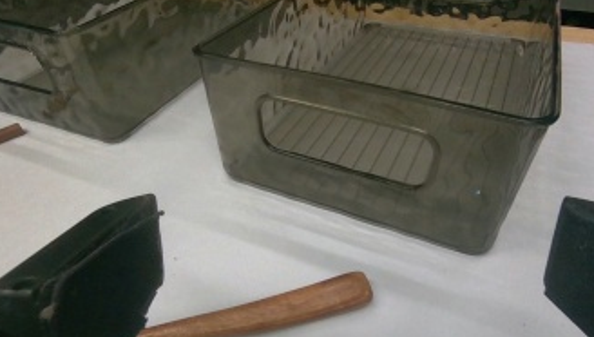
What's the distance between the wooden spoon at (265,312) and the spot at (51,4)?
roughly 13.7 inches

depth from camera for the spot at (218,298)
roughly 6.8 inches

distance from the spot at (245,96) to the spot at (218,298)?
roughly 3.6 inches

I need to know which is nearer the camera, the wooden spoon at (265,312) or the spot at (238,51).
the wooden spoon at (265,312)

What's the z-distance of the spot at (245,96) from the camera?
roughly 7.3 inches

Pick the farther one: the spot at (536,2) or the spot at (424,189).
the spot at (536,2)

